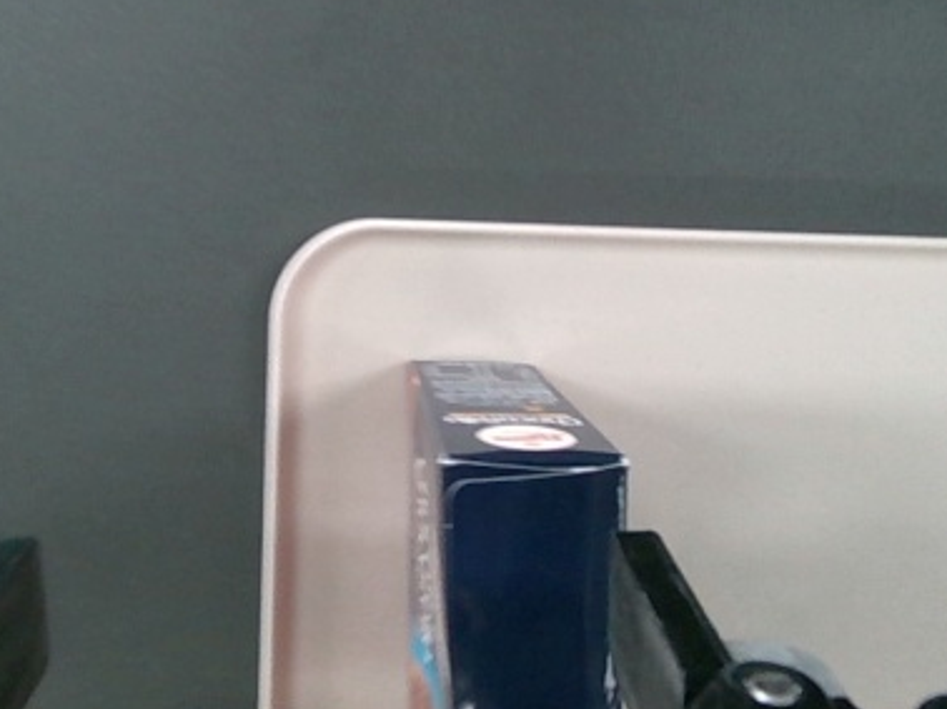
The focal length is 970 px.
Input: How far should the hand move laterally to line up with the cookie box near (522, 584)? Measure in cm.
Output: 3.7 cm right
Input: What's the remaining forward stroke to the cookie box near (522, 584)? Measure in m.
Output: 0.018 m
